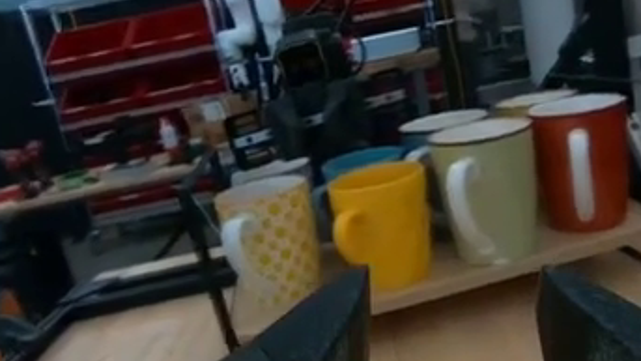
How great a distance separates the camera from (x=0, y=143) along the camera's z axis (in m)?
5.001

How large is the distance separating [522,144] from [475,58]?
4311 mm

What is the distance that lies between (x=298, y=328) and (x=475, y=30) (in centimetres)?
481.4

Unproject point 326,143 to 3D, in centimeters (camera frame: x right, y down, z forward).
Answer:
(0.8, -3.6, 58.9)

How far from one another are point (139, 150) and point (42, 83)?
4.357 ft

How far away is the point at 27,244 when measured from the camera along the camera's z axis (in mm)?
3808

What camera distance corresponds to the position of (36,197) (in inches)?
150.99

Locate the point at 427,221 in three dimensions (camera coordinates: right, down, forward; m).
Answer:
(0.099, 0.038, 0.548)

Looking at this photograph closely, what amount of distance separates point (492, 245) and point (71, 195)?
3476mm

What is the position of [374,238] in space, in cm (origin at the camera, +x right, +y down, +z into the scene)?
(4.8, 5.0, 52.2)

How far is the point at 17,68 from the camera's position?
16.513ft

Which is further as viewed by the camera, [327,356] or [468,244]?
[468,244]

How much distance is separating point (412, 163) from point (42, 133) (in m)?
4.929

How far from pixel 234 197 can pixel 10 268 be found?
303.4cm

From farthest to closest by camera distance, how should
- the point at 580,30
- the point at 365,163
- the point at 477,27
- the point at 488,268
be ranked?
the point at 477,27
the point at 580,30
the point at 365,163
the point at 488,268

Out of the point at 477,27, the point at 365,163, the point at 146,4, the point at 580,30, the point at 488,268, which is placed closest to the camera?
the point at 488,268

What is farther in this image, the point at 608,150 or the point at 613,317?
the point at 608,150

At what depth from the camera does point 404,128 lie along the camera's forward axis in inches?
24.60

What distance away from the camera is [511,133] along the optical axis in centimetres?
52.0

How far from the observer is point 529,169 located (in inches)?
21.15

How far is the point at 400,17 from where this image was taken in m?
4.403

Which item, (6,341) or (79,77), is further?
(79,77)

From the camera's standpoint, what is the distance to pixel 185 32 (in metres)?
4.763
